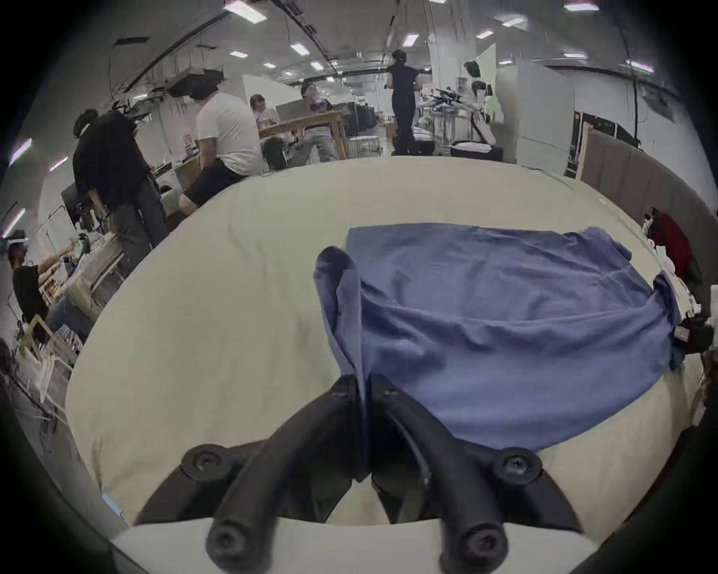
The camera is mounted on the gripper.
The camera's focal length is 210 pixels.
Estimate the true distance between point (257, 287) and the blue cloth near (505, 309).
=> 29.9 cm
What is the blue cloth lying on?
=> The blue cloth is lying on a pale, cream-colored surface.
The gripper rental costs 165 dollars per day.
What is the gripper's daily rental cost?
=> 165 dollars
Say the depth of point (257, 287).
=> 27.0 cm
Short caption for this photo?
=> Robot gripper handling fabric
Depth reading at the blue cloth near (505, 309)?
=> 18.1 cm
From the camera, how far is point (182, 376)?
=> 17.7 cm
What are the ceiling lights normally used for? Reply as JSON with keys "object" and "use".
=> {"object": "ceiling lights", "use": "lighting the room"}
